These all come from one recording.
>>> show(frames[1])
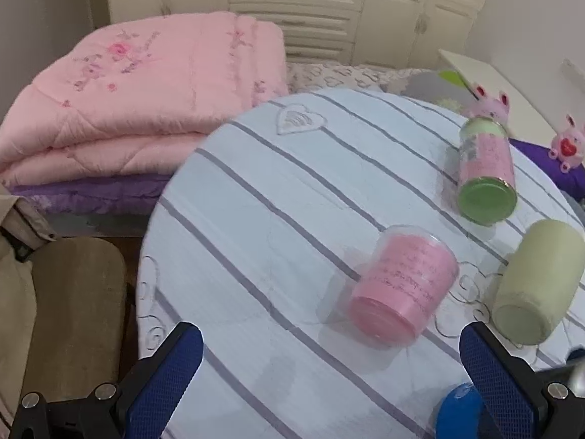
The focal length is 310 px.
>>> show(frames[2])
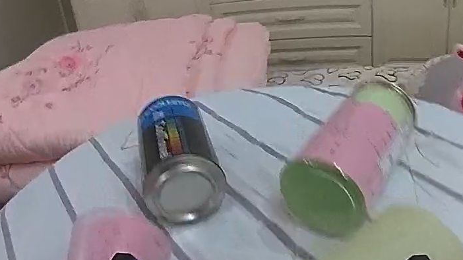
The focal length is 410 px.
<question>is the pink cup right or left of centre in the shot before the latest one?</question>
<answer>right</answer>
